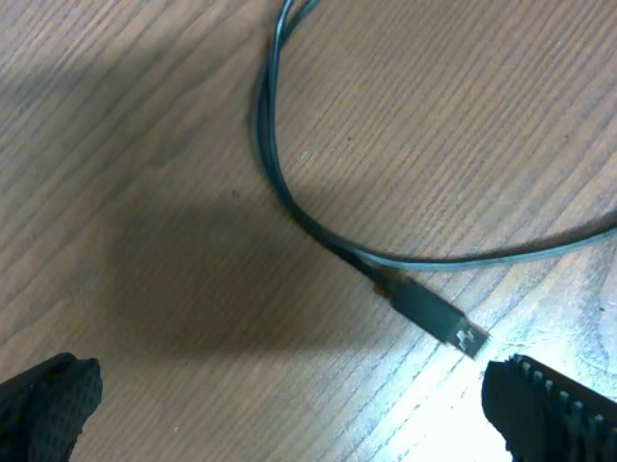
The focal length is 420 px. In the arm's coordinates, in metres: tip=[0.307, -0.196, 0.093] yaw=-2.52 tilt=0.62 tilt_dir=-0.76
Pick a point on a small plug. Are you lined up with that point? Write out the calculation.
Small plug: at (427, 309)
Where the gripper would land if lowered vertically: (321, 337)
Gap right in the image ≈ 0.048 m
Gap up in the image ≈ 0.014 m
Image right, in the arm's axes = (cos(yaw), sin(yaw)) = (cos(-2.52), sin(-2.52)) = (-0.813, -0.582)
Image up, in the arm's axes = (-sin(yaw), cos(yaw)) = (0.582, -0.813)
Move = gap right × image right + gap up × image up = 0.048 × (-0.813, -0.582) + 0.014 × (0.582, -0.813) = (-0.031, -0.039) m
Goal = tip + move = (0.307, -0.196) + (-0.031, -0.039) = (0.276, -0.235) m
Length of the move = √((-0.031)² + (-0.039)²) = 0.050 m
Lined up (within 0.02 m)? 0.050 ≥ 0.02, so no
